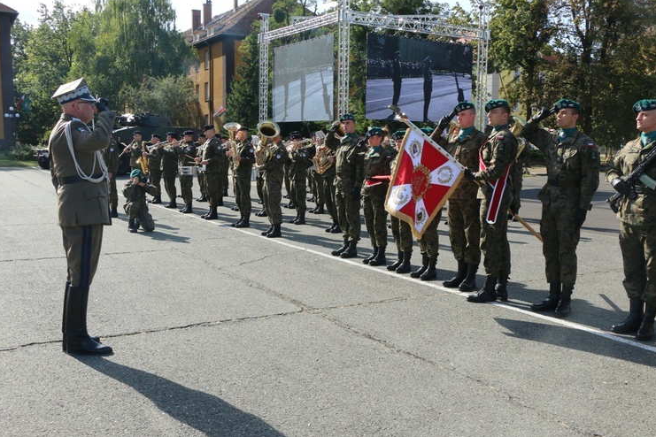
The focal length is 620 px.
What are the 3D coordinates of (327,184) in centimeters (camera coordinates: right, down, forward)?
(-2, -72, 1295)

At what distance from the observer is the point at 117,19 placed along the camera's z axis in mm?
54180

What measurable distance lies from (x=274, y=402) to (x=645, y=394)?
2.44m

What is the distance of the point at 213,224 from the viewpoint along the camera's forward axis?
12538 millimetres

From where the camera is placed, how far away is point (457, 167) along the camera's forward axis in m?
6.43

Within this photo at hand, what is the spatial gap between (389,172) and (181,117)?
156 feet

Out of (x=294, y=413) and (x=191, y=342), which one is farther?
(x=191, y=342)

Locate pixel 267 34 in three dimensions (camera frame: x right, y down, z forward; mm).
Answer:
(-2383, -7308, 24363)

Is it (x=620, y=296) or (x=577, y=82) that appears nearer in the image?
(x=620, y=296)

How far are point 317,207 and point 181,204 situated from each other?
378 centimetres

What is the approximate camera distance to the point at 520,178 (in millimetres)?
8931

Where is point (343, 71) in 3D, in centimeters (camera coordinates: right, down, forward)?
(54, -495, 2065)

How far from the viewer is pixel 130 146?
16759mm

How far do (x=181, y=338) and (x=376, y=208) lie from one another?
12.8 ft

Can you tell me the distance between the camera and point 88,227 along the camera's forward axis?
4780mm

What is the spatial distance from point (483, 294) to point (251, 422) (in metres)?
3.55

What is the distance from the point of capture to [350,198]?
8898mm

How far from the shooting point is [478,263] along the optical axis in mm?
6928

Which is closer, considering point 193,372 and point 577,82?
point 193,372

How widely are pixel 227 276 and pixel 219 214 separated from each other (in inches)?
269

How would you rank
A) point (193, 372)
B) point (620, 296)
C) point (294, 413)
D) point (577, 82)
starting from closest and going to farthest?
point (294, 413), point (193, 372), point (620, 296), point (577, 82)

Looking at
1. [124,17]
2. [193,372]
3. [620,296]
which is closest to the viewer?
[193,372]

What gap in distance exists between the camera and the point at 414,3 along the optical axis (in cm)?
4048
